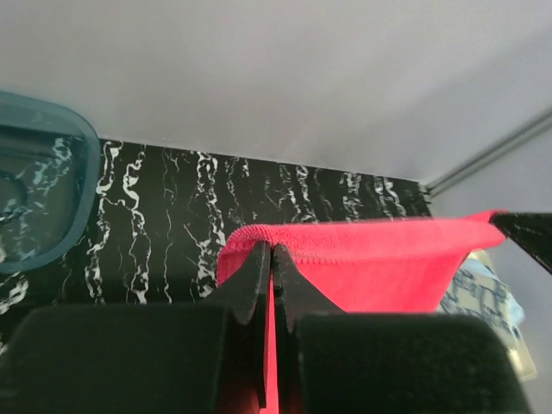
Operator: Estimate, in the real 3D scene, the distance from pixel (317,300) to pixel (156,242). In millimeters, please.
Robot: 495 millimeters
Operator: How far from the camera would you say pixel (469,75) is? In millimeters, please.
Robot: 569 millimeters
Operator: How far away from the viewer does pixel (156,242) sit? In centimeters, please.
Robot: 53.4 centimeters
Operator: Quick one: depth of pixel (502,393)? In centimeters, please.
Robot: 3.0 centimeters
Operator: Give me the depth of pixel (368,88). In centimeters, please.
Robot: 56.4 centimeters
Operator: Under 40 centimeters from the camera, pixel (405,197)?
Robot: No
